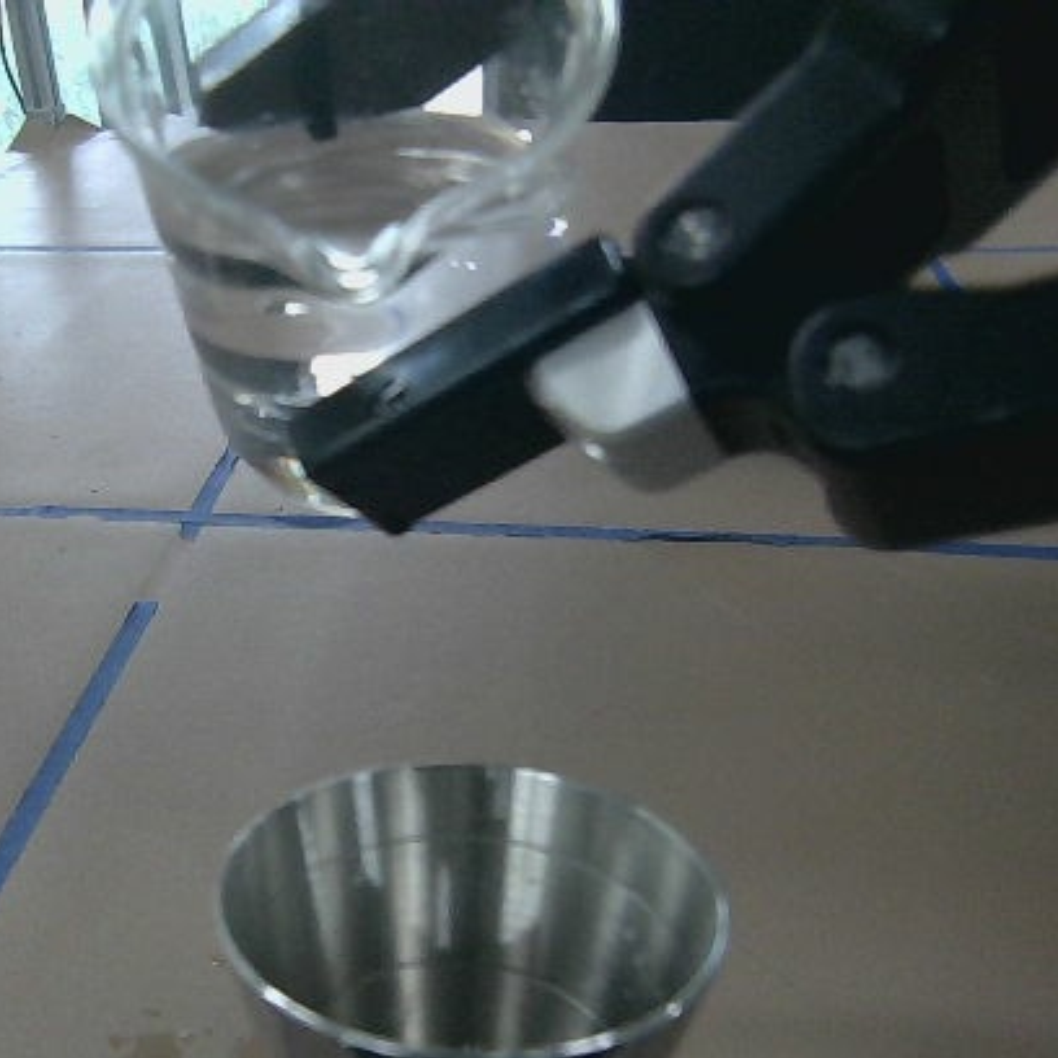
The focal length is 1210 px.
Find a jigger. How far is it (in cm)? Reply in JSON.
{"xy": [475, 952], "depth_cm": 19.7}
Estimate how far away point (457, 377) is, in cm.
12.1
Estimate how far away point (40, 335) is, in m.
0.77
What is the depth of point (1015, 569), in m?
0.49
